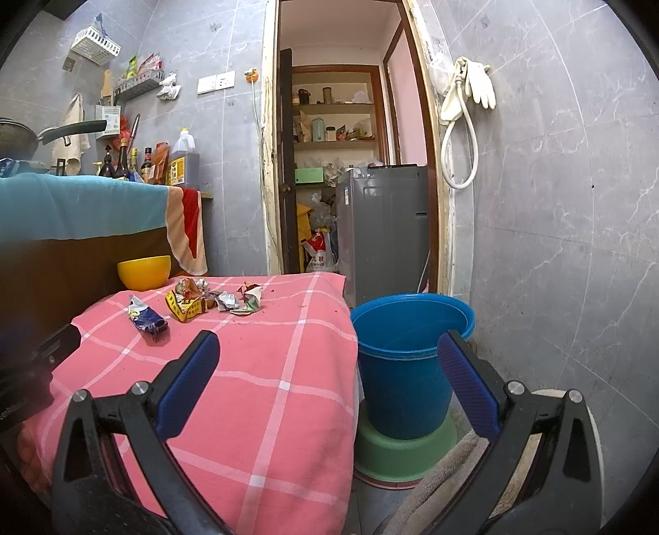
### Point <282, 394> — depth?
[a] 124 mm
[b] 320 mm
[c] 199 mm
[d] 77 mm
[c] 199 mm

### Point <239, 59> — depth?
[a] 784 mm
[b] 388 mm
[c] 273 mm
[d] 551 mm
[a] 784 mm

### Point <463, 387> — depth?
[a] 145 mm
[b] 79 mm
[b] 79 mm

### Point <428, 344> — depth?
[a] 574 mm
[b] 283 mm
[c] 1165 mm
[a] 574 mm

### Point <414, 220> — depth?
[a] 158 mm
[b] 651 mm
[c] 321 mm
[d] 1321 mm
[d] 1321 mm

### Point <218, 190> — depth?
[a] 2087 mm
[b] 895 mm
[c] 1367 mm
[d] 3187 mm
[b] 895 mm

